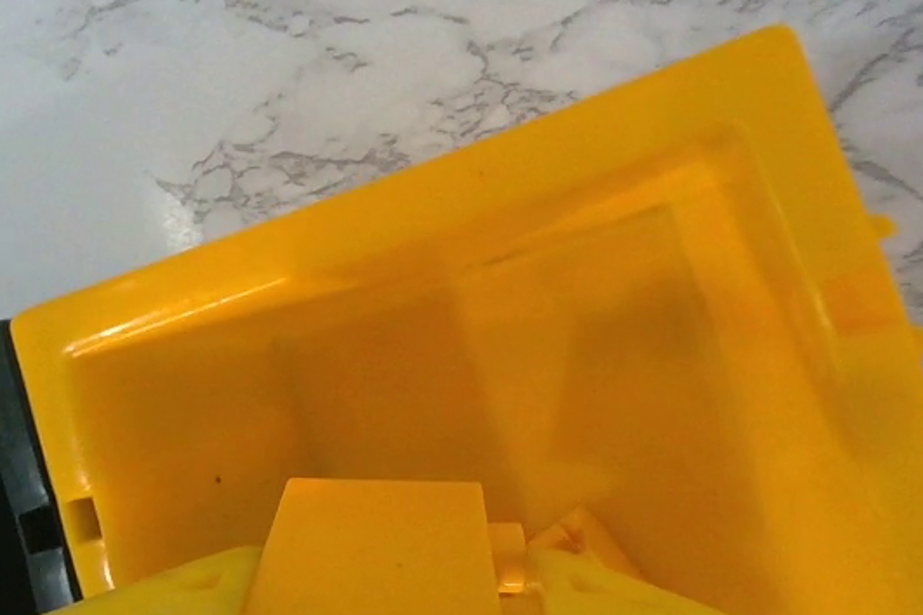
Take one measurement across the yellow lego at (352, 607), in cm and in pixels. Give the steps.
Real size ≈ 2.9 cm
Opposite edges: (247, 607), (501, 607)
Size in pixels = 501 - 247 = 254 px
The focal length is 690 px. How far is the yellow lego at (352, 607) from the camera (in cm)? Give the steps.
Depth = focal length * real size / size in pixels = 690 * 2.9 / 254 = 7.9 cm
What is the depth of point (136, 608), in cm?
7.3
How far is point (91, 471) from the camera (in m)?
0.11
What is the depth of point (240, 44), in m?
0.18
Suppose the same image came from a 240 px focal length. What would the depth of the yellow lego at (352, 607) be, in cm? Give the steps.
Depth = focal length * real size / size in pixels = 240 * 2.9 / 254 = 2.7 cm
